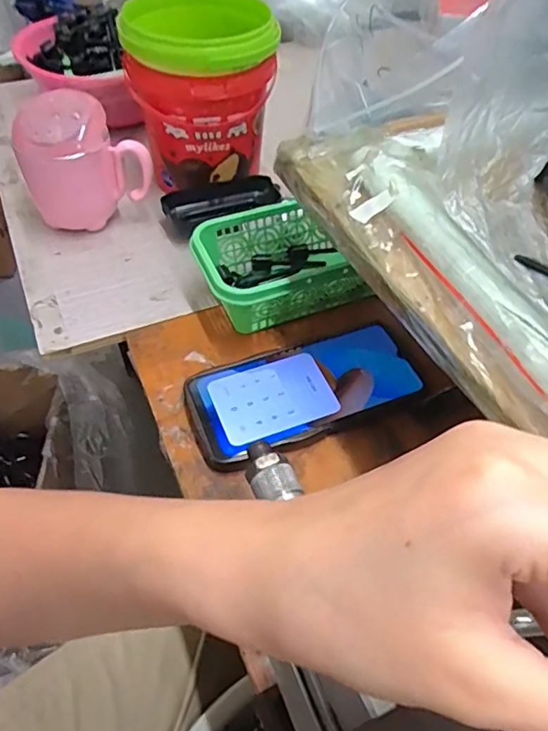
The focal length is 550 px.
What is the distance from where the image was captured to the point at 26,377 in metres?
0.76

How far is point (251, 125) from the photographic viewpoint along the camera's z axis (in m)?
0.50

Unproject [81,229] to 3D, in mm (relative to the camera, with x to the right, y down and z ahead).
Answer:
(-179, -127, 514)

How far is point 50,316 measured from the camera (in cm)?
45.4

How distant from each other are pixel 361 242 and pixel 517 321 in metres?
0.10

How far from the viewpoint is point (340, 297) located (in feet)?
1.47

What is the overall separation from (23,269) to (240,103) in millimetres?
241

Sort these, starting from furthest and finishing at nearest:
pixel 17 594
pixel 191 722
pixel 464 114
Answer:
pixel 191 722 > pixel 464 114 > pixel 17 594

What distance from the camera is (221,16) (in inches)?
20.02

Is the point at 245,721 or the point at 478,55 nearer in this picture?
the point at 478,55

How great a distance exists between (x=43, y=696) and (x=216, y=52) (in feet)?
1.66

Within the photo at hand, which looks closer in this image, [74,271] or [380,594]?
[380,594]

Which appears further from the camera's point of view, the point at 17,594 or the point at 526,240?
the point at 526,240

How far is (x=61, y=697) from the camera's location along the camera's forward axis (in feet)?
1.30

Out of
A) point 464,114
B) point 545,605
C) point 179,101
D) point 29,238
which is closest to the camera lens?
point 545,605

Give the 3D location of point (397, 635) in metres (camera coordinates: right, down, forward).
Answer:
(0.028, 0.061, 0.124)

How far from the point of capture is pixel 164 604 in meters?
0.17

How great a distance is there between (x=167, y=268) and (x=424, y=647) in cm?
41.6

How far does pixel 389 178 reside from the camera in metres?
0.31

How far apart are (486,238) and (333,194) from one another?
102 millimetres

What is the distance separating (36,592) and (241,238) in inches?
12.51

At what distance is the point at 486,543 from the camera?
0.12m

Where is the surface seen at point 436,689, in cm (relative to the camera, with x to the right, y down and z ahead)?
(3.7, 7.3, 12.3)
